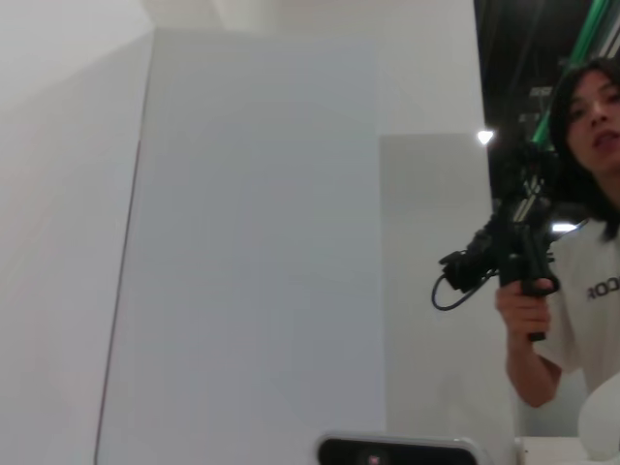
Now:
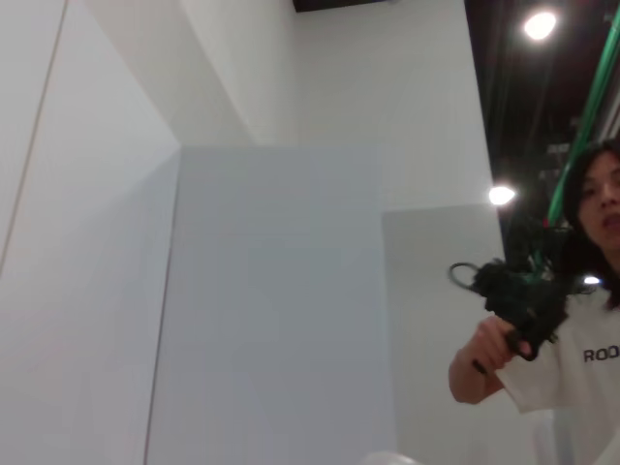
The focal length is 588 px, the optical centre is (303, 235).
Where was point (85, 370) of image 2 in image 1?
[38, 261]
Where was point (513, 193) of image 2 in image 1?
[492, 135]
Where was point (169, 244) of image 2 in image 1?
[138, 136]
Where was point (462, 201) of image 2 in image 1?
[451, 129]
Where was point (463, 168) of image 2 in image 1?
[454, 93]
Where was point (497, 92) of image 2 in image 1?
[486, 26]
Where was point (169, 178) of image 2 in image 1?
[140, 61]
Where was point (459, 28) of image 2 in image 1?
out of view
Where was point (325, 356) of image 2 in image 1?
[312, 265]
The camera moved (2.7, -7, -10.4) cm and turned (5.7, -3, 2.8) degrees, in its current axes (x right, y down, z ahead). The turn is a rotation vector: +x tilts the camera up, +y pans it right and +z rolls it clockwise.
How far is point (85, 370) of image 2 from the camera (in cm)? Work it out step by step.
Same point in image 1: (38, 261)
Lens distortion: small
Corrected for the turn = (38, 261) rotated by (-5.7, 3, -2.8) degrees = (75, 331)
Parallax in y = 331 - 370 = -39 px
Pixels from centre = 331 - 235 = 96 px
Depth = (focal length × move down - pixels from centre × move ahead) / parallax = (588 × (-7) - 96 × (-10.4)) / (-39) = (-4116 - (-998.4)) / (-39) = -3117.6 / (-39) = 79.9 cm
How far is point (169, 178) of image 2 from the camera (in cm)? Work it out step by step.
Same point in image 1: (140, 61)
Lens distortion: small
Corrected for the turn = (140, 61) rotated by (-5.7, 3, -2.8) degrees = (169, 132)
Parallax in y = 132 - 178 = -46 px
Pixels from centre = 132 - 235 = -103 px
Depth = (focal length × move down - pixels from centre × move ahead) / parallax = (588 × (-7) - (-103) × (-10.4)) / (-46) = (-4116 - 1071.2) / (-46) = -5187.2 / (-46) = 112.8 cm
